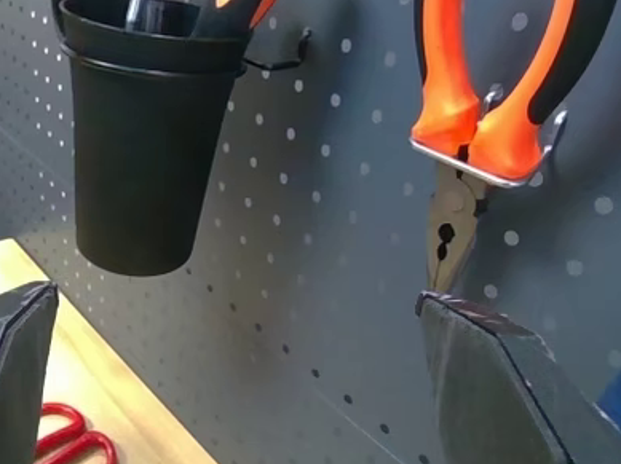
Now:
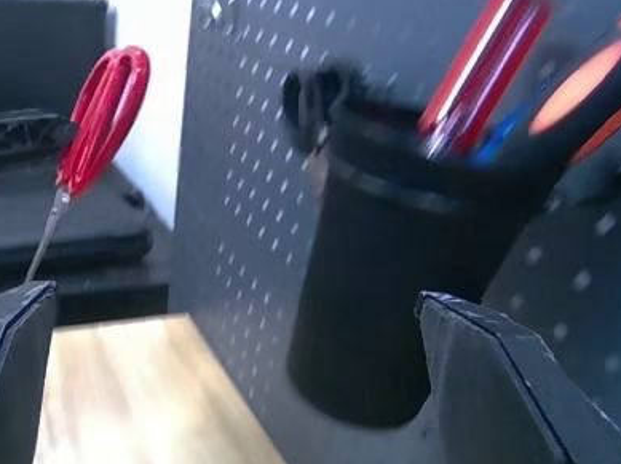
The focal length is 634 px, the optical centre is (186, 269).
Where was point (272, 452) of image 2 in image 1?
[99, 344]
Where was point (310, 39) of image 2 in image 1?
out of view
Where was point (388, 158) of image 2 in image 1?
[105, 36]
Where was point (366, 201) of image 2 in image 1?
[96, 76]
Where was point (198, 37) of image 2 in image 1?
out of view
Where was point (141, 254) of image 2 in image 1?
out of view
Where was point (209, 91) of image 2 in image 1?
out of view
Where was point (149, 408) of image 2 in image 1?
out of view
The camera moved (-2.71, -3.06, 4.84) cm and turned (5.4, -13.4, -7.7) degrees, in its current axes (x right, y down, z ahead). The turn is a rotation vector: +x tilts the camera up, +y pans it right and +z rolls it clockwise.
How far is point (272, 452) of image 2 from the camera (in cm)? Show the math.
Match in image 1: (99, 344)
Lens distortion: small
With the camera's turn undone = (99, 344) rotated by (-5.4, 13.4, 7.7) degrees = (234, 402)
Shift in y = 402 − 452 = -50 px
Pixels from centre = 402 − 269 = 133 px
Depth = (focal length × move down − pixels from centre × move ahead) / shift = (634 × (-3.06) − 133 × 4.84) / (-50) = (-1940.04 − 643.72) / (-50) = -2583.76 / (-50) = 51.7 cm
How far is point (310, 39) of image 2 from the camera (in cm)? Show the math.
Match in image 1: out of view, so can't triangulate
Estimated depth ≈ 41.8 cm
